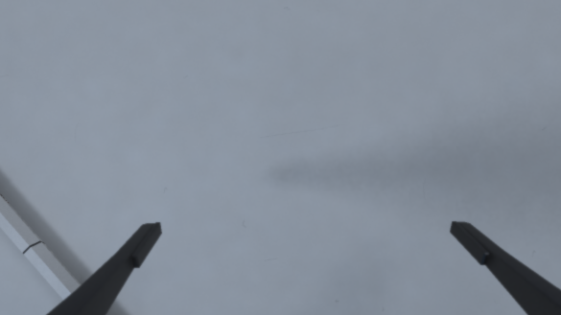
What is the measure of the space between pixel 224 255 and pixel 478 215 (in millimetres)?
126

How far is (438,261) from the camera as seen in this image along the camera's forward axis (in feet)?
0.468

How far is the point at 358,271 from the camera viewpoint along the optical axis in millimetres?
145

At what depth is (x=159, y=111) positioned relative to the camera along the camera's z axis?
0.528ft

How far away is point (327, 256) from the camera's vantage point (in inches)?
5.79

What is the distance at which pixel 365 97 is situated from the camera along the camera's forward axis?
153 mm

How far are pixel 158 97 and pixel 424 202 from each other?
0.482ft

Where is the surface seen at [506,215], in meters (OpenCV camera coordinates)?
(0.110, 0.028, 0.142)

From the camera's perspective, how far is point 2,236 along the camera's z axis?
0.528 ft

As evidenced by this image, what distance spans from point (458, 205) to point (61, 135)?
20.8 cm

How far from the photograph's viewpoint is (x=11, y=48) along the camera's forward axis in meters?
0.171

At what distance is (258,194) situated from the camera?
0.153 meters

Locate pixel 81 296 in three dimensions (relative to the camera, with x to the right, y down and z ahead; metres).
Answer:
(-0.048, 0.034, 0.074)
